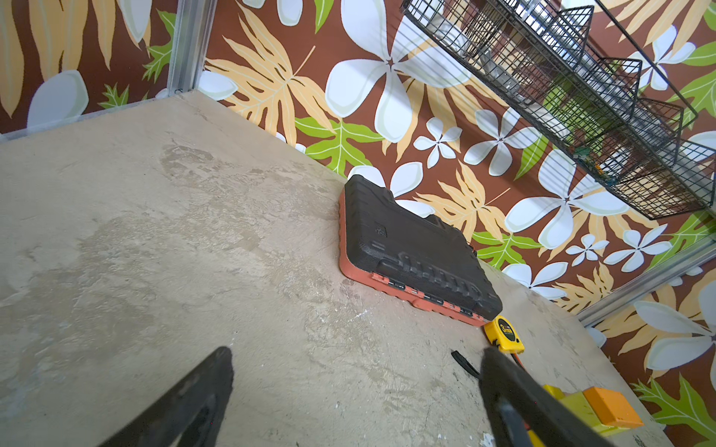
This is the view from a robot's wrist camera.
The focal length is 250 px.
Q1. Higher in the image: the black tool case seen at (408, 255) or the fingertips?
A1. the black tool case seen at (408, 255)

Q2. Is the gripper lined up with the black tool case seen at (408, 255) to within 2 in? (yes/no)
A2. no

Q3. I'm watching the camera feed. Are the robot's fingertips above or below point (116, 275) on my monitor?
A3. below

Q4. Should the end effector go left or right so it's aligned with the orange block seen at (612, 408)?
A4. right

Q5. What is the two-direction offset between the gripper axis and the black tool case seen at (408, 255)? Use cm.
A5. right: 7.3 cm; down: 10.1 cm

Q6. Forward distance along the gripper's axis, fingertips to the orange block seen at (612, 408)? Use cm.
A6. 8.1 cm

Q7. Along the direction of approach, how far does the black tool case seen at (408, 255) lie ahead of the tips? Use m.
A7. 0.218 m

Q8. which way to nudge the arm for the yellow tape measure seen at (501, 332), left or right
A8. right

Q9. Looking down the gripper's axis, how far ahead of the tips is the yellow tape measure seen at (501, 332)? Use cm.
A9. 21.3 cm

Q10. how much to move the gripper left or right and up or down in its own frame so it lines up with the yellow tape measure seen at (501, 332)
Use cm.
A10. right: 22.9 cm; down: 23.6 cm

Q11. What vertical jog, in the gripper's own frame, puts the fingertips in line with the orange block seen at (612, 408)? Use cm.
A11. down: 18.4 cm

